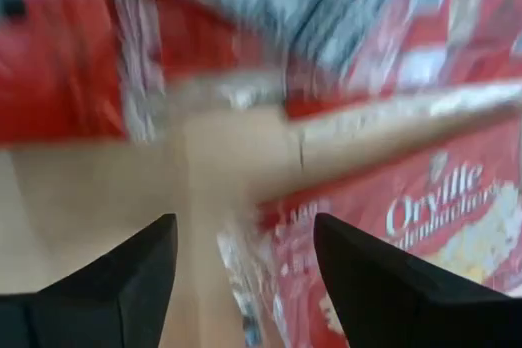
**Compared with the jaws, is the popcorn bag at (446, 202) on the left or the right?
[1] left [2] right**
[2]

**does the gripper need to shift left to line up with the red-backed bag at (11, 49)
[1] No [2] Yes**
[2]

**Report the distance the popcorn bag at (446, 202) lies ahead of the fingertips along the gripper's heading.
[1] 0.9 cm [2] 1.7 cm [3] 3.0 cm**
[3]

